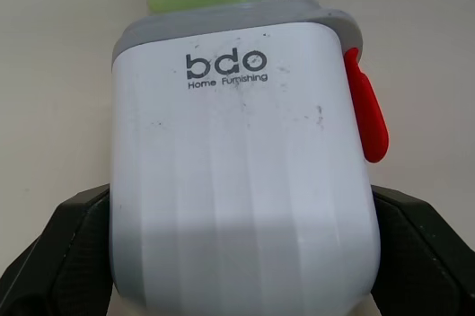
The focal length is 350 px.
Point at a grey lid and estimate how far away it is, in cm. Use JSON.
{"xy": [280, 10], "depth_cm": 8.9}
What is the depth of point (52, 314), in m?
0.059
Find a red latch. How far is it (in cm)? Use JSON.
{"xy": [374, 134], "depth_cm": 9.1}
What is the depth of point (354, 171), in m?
0.076
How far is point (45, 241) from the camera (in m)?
0.067
